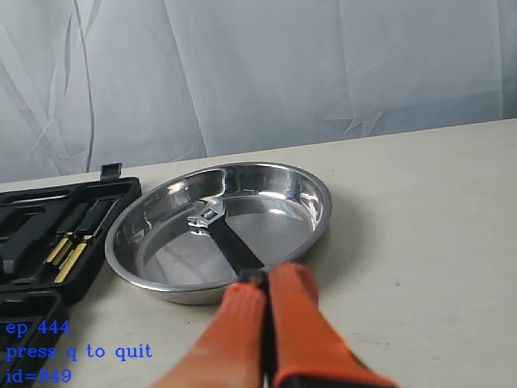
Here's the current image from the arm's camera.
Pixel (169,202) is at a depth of 571 mm.
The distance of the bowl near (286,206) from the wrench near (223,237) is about 82 mm.
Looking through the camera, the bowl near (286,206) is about 543 mm away.
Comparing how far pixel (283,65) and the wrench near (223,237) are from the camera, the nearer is the wrench near (223,237).
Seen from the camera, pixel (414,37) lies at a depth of 653 mm.
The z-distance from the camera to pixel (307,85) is 716 mm.
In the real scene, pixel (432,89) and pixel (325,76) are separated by 155 mm, point to point.
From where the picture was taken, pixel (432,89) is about 685 mm away.
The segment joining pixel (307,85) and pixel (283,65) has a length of 48 mm.
